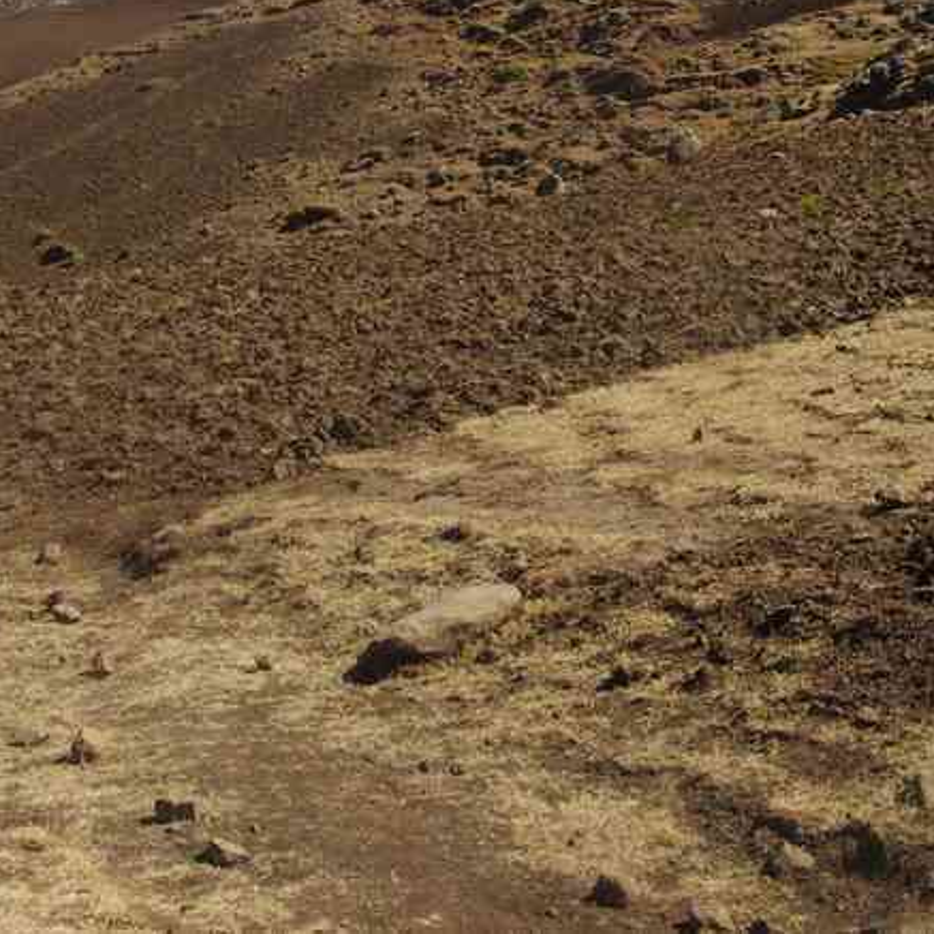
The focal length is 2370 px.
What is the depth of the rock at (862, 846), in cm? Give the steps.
Endpoints: (837, 849), (894, 850)
Real size ~ 12.2 cm
Size in pixels = sqrt((894 - 837)**2 + (850 - 849)**2) = 57 px
Depth = focal length * real size / size in pixels = 2370 * 12.2 / 57 = 507.3 cm
